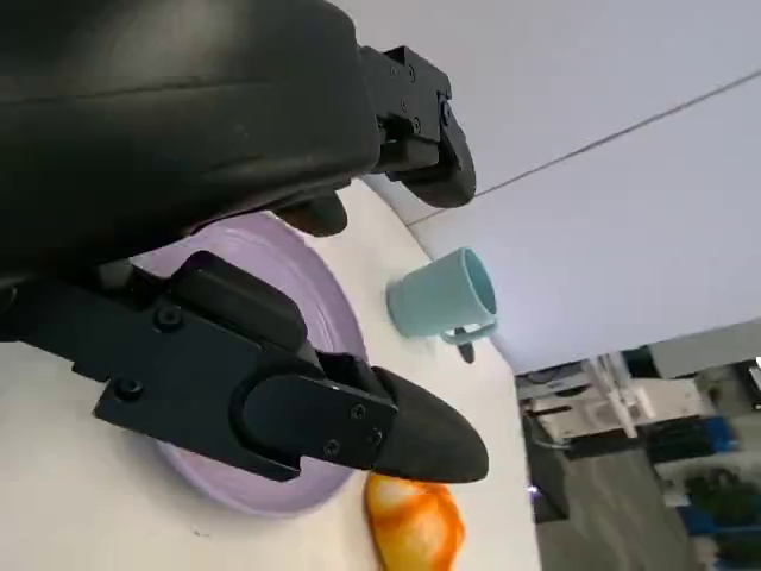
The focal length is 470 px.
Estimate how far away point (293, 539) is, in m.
0.289
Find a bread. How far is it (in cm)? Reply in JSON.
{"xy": [410, 528], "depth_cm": 33.7}
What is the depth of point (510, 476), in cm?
64.0
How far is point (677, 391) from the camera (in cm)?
305.6
